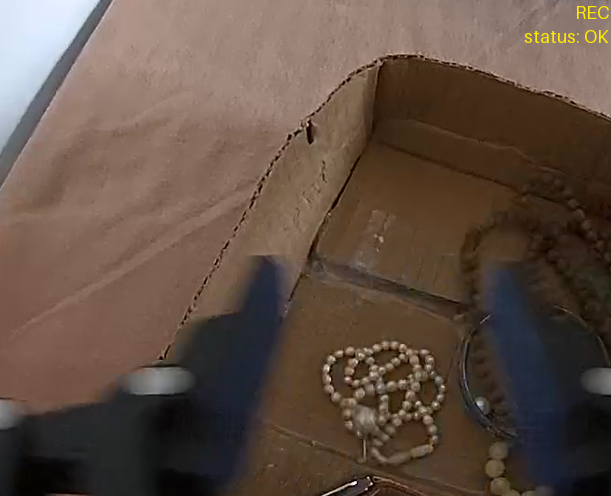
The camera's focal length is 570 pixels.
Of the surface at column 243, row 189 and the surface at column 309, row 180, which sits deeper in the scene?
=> The surface at column 243, row 189.
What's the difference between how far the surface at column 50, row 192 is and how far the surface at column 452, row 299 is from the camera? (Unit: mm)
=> 38 mm.
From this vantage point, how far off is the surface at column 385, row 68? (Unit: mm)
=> 259 mm.
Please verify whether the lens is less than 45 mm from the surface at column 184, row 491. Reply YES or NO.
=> NO.
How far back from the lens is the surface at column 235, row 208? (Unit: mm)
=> 284 mm.
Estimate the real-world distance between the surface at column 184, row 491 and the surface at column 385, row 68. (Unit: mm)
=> 226 mm.
